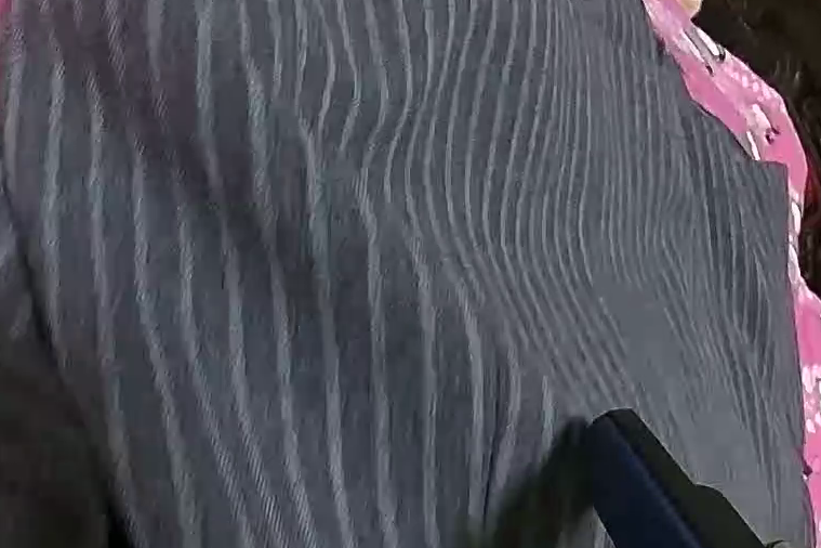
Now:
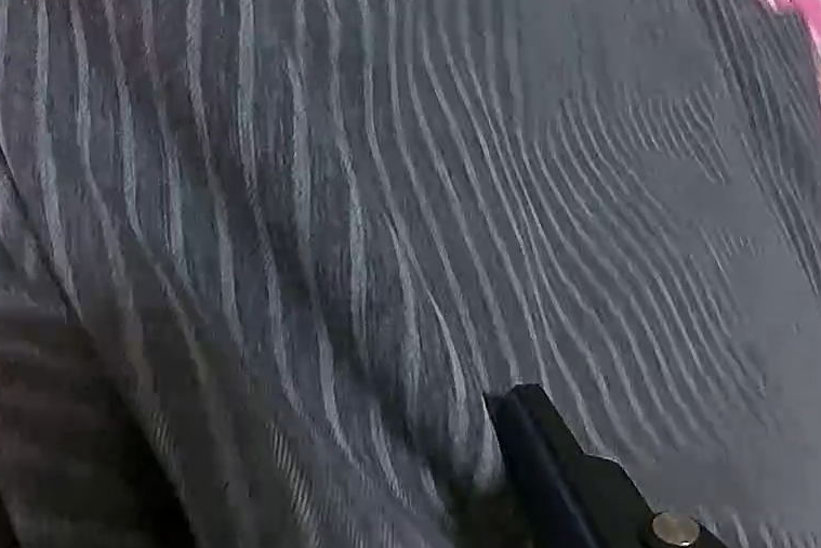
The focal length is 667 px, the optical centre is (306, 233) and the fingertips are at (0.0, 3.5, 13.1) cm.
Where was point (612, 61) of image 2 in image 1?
[600, 188]
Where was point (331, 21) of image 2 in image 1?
[351, 108]
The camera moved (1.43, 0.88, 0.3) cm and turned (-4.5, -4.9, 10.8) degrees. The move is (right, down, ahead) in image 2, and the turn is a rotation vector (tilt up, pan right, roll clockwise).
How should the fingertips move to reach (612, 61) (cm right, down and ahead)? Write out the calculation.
Same point in image 1: (600, 188)
Lens distortion: too large to triangulate
Depth ≈ 20.6 cm
Right of the camera ≈ 10.5 cm
Down from the camera ≈ -5.9 cm
Offset = (right, down, depth) - fingertips = (10.5, -5.9, 20.6) - (0.0, 3.5, 13.1) = (10.5, -9.4, 7.5) cm
Between the fingers? no
